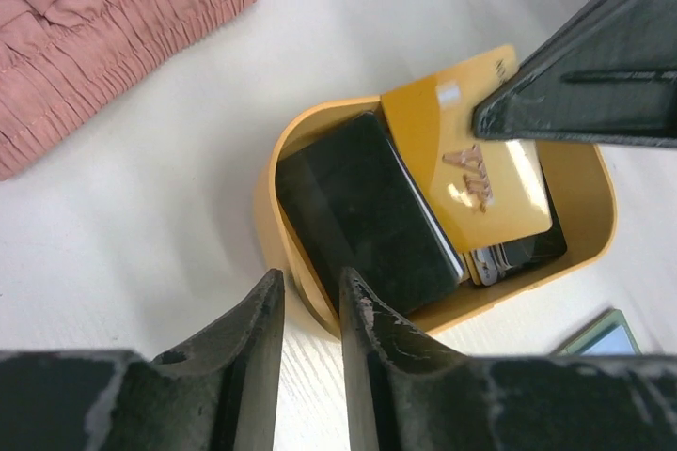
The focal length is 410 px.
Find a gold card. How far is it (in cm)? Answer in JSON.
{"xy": [478, 178], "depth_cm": 17.7}
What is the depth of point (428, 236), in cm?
18.0
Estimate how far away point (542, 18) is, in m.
0.296
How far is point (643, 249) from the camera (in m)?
0.284
